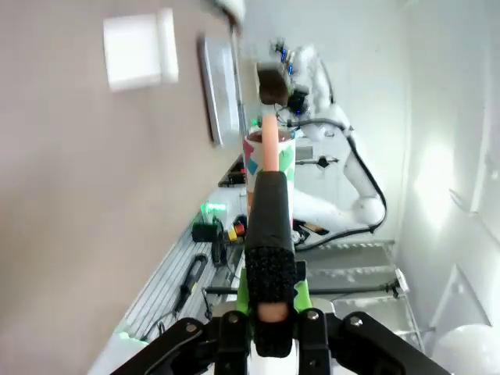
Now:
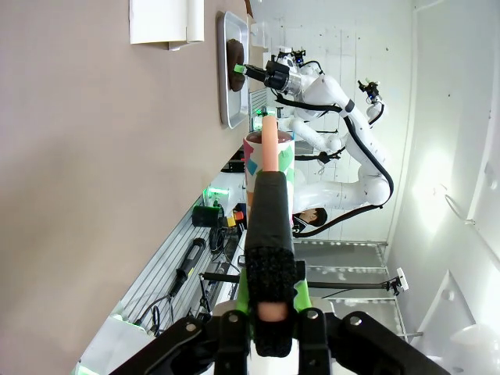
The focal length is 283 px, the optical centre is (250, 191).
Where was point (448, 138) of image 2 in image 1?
[445, 132]
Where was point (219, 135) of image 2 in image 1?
[210, 153]
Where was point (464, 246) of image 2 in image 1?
[469, 239]
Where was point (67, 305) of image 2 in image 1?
[73, 327]
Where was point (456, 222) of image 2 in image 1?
[460, 215]
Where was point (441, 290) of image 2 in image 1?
[449, 284]
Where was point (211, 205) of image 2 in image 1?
[210, 220]
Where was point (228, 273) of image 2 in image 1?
[232, 285]
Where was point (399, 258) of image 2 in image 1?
[407, 256]
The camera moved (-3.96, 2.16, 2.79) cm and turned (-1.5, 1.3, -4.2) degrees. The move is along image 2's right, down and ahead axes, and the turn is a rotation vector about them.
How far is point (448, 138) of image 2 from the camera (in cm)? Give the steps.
In image 1: (445, 132)
Lens distortion: too large to triangulate
Depth ~ 239.9 cm
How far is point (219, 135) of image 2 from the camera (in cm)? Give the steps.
In image 1: (210, 153)
Lens distortion: small
Corrected for the turn = (210, 153) rotated by (1.5, -1.3, 4.2) degrees = (206, 142)
Disparity in x = 206 - 219 = -13 px
Pixels from centre = 206 - 250 = -44 px
Depth = (focal length * move right - pixels from centre * move ahead) / disparity = (283 * (-3.96) - (-44) * 2.79) / (-13) = (-1120.68 - (-122.76)) / (-13) = -997.92 / (-13) = 76.8 cm
